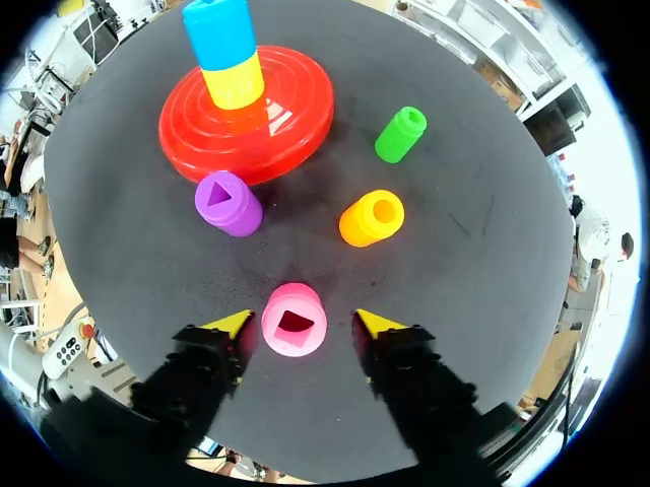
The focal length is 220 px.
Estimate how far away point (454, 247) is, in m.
0.174
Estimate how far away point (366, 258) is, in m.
0.166
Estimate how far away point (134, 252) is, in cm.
15.2
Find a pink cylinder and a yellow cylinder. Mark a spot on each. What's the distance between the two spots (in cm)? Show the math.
Pink cylinder: pixel (295, 320), depth ≈ 10.5 cm
Yellow cylinder: pixel (382, 213), depth ≈ 12.4 cm
Difference across the image ≈ 7.6 cm
Depth difference = 12.4 - 10.5 = 1.9 cm
Total distance = sqrt(difference across the image^2 + depth difference^2) = sqrt(7.6^2 + 1.9^2) = 7.8 cm
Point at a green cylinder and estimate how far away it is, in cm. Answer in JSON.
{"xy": [407, 126], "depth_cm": 12.7}
